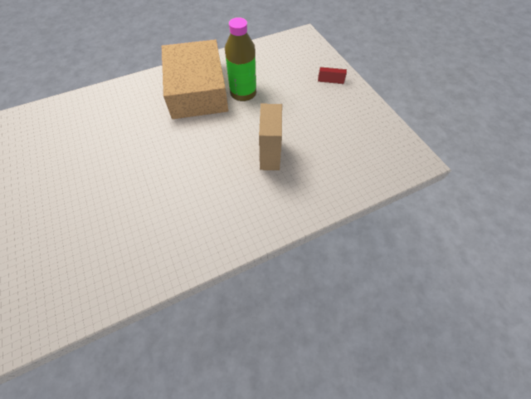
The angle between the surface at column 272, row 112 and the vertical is 90°.
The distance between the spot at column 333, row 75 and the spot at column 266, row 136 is 27 cm.
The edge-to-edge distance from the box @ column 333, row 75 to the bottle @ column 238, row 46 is 13 cm.
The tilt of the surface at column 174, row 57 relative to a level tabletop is 0°.
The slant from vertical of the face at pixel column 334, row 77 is 0°.
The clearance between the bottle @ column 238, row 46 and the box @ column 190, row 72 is 1 cm.
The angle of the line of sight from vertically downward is 30°.
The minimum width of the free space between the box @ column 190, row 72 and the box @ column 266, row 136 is 10 cm.
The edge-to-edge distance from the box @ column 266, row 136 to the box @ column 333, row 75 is 18 cm.
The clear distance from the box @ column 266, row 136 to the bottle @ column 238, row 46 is 11 cm.
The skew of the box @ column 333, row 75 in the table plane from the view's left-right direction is 8°.
